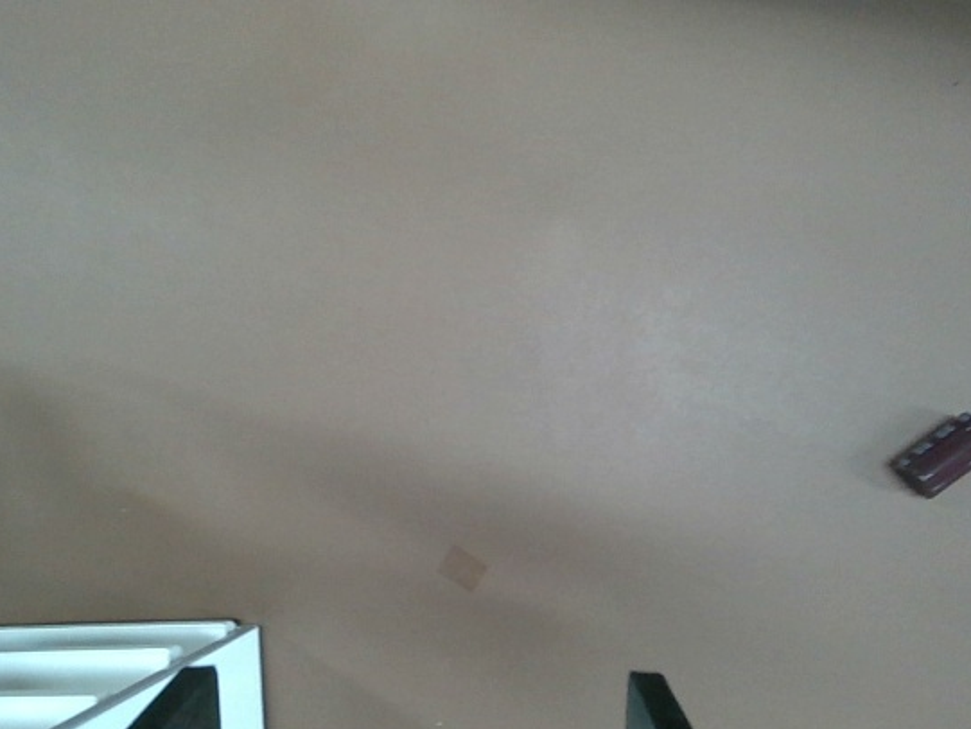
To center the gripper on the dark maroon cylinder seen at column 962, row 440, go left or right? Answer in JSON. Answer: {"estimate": "right"}
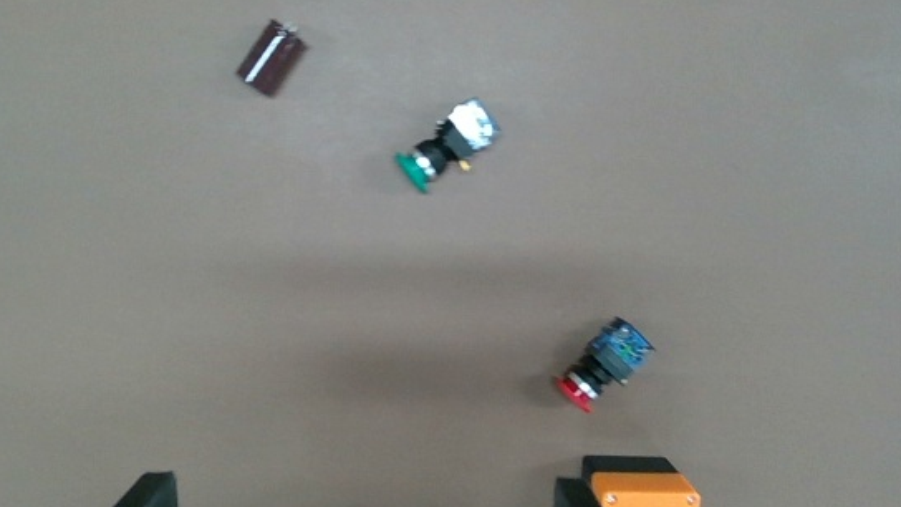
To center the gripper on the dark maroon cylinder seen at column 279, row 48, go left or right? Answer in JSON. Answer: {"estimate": "left"}
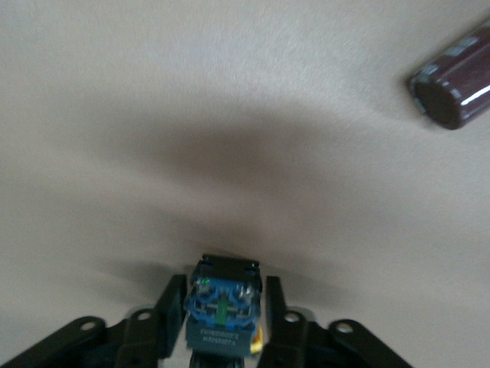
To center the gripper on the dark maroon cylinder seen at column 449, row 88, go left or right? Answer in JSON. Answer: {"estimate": "right"}
